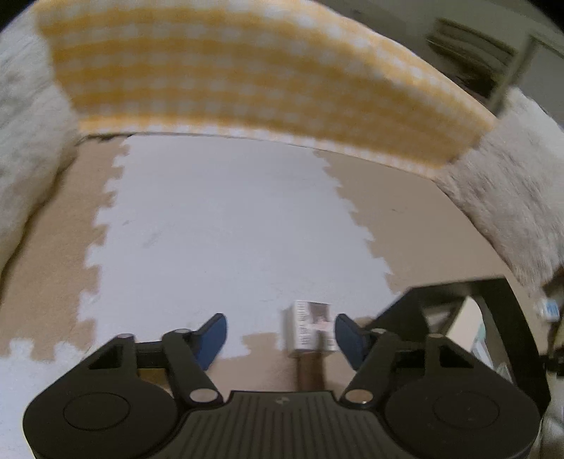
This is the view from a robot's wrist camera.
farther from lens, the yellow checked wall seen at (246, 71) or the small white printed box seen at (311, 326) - The yellow checked wall.
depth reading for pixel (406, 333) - 166 mm.
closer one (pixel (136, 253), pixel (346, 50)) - Pixel (136, 253).
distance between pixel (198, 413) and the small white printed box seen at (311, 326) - 146 mm.
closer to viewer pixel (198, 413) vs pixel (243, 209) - Pixel (198, 413).
